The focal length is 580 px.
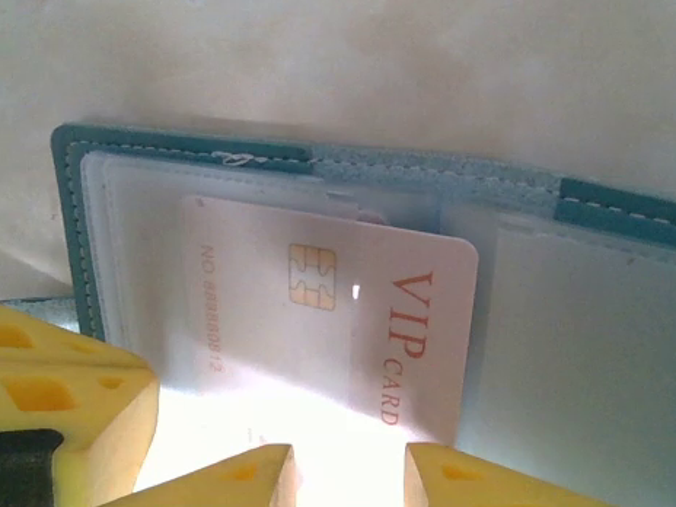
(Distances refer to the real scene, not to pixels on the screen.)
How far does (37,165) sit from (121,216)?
1.21 inches

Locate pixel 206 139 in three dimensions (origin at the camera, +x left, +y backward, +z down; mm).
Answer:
(25, -108, -21)

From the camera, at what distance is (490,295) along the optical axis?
0.098 meters

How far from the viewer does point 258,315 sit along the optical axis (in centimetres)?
10.8

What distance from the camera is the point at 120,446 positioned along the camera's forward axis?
94 mm

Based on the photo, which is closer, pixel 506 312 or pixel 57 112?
pixel 506 312

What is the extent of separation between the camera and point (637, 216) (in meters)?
0.086

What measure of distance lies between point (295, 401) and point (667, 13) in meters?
0.088

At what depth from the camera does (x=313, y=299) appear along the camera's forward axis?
0.337 ft

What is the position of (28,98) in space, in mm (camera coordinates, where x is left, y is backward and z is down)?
(66, -122, -33)

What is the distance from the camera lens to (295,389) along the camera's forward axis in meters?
0.111

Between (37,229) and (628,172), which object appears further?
(37,229)

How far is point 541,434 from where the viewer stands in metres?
0.105

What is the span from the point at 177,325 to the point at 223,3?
2.45 inches

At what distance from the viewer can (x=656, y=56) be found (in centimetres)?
7.8

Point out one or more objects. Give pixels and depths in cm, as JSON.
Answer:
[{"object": "gold chip", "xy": [312, 280], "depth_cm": 10.2}, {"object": "card", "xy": [332, 306], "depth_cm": 10.2}]

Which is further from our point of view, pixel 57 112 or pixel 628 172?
pixel 57 112
